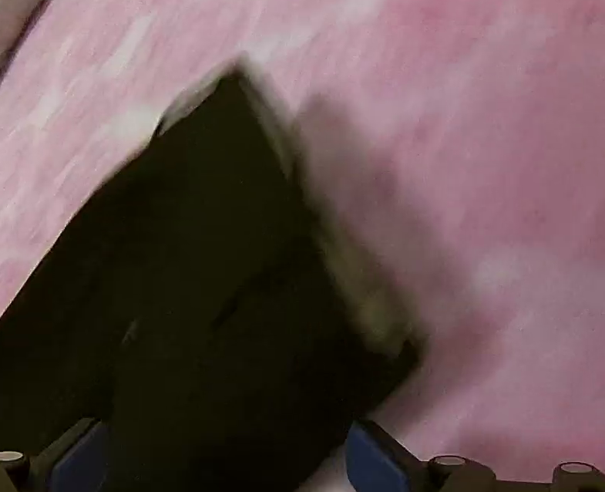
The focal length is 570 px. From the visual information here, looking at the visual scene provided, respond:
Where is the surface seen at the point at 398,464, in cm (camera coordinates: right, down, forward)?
(1.9, 4.0, 10.1)

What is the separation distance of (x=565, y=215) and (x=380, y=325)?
8.3 cm

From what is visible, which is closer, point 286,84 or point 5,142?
point 286,84

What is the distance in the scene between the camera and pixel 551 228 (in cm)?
19.6

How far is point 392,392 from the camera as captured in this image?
0.207 m

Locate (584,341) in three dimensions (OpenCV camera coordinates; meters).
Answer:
(0.095, 0.029, 0.173)

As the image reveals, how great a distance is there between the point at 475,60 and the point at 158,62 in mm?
284

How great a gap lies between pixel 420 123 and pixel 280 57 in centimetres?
12.6

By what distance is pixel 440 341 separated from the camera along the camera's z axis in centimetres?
20.5

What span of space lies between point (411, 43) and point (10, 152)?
47.8 cm

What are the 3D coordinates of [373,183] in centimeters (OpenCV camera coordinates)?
(3.2, -2.8, 25.8)

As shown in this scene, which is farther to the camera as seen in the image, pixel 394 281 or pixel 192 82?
pixel 192 82

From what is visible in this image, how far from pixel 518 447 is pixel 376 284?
8.9cm

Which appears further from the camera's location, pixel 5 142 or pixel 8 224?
pixel 5 142

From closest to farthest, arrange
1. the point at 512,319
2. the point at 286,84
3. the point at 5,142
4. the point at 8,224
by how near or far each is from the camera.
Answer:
1. the point at 512,319
2. the point at 286,84
3. the point at 8,224
4. the point at 5,142

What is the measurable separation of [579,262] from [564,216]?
0.019 metres

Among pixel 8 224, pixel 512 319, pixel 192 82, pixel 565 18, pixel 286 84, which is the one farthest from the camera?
pixel 8 224

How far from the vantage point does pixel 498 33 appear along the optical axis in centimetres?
24.7

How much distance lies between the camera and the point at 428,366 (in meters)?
0.204

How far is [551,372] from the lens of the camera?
0.175m

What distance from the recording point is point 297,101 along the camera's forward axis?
1.039 ft

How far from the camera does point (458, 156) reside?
235mm

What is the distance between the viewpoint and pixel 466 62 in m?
0.253
